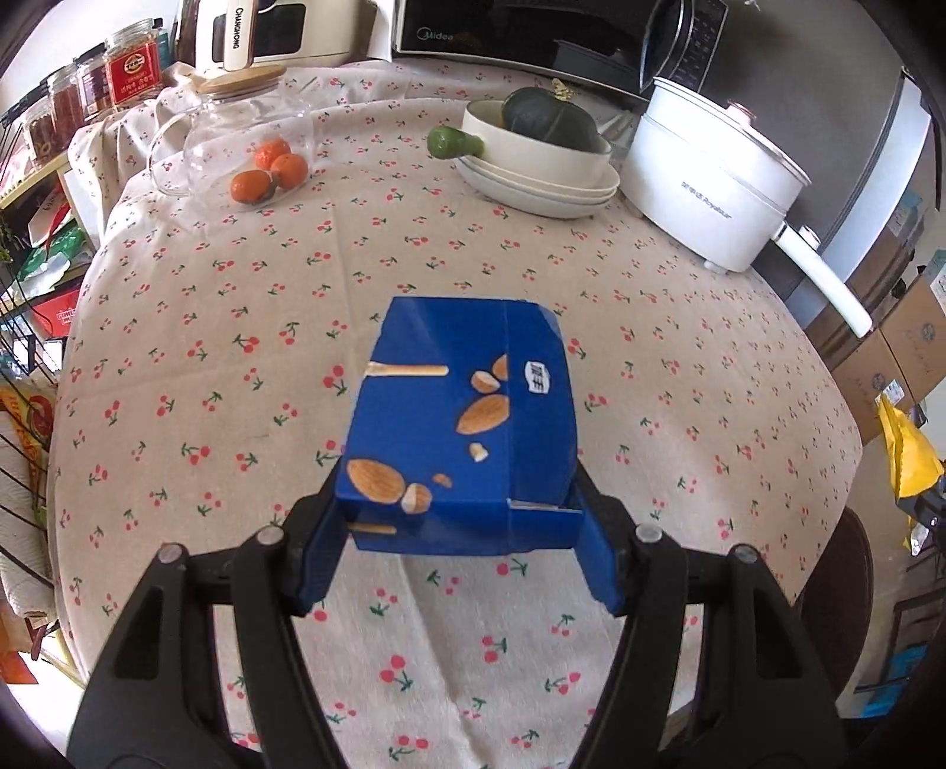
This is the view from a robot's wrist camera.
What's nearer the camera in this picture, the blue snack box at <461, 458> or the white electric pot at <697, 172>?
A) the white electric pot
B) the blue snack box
B
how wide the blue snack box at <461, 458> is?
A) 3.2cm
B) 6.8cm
B
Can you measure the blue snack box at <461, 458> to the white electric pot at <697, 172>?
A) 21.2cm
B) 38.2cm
B
